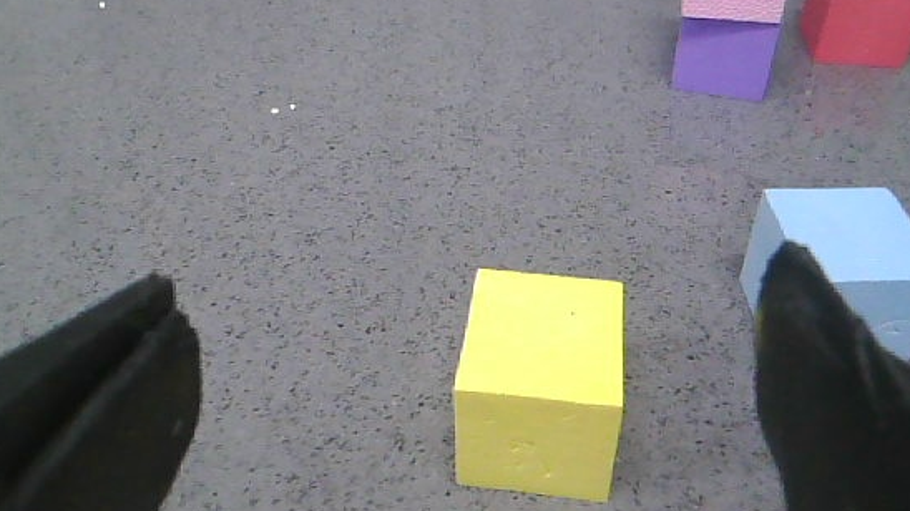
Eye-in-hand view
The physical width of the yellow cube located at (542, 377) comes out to 0.060 metres.
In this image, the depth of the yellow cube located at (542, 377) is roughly 0.291 metres.
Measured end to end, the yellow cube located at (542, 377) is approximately 0.084 metres.
